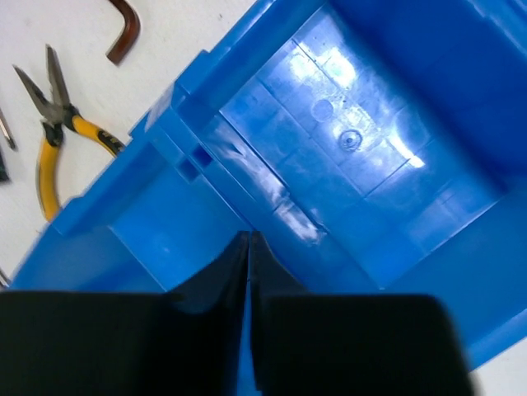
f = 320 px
What is the current distance between the fingertips and the pliers, in m? Number only.
=> 0.254
Left or right of the gripper: the brown hex key?
=> left
What distance along the pointing axis separates the jaws from the brown hex key, in m? Number only.
=> 0.199
